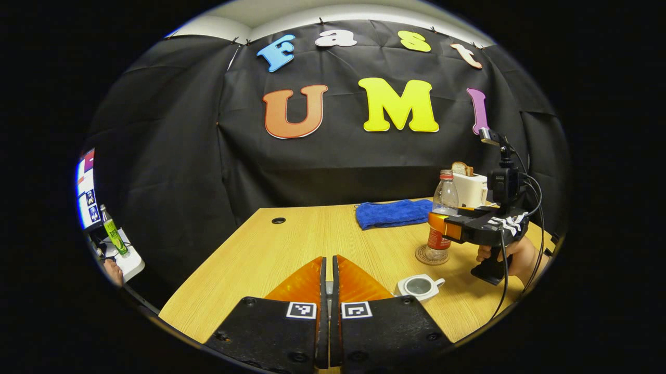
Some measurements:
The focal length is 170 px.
Of the spot at pixel [436, 212] and the spot at pixel [343, 81], which lies nearer to the camera? Tell me briefly. -> That would be the spot at pixel [436, 212].
What is the depth value of the spot at pixel [223, 84]? (Unit: mm) Tell me briefly. -> Roughly 553 millimetres.
If I'm looking through this camera, how far away is the spot at pixel [387, 255]? (Unit: mm) Tell me briefly. -> I'd estimate 342 millimetres.
Estimate how far from the lens the spot at pixel [277, 91] is. (Unit: mm) Tell me briefly. -> It's 600 millimetres away.
Please determine how far apart the spot at pixel [277, 91] and the spot at pixel [289, 90] are. (Unit: mm) Tell me briefly. -> I get 56 millimetres.
what depth is the spot at pixel [289, 90] at
(Unit: mm) Tell me briefly. -> It's 601 millimetres away.
